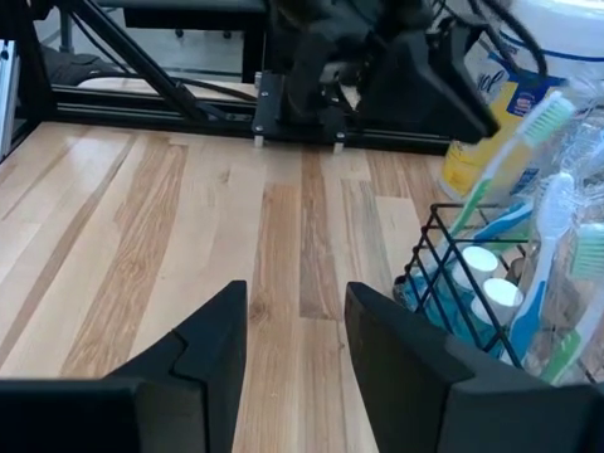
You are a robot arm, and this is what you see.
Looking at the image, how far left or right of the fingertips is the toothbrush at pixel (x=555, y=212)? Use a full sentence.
The arm's lateral step to align the jaws with the toothbrush at pixel (x=555, y=212) is 13.1 centimeters right.
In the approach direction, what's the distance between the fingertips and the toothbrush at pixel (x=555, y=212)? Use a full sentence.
Along the gripper's pointing direction, the toothbrush at pixel (x=555, y=212) lies ahead of the fingertips by 8.7 centimeters.
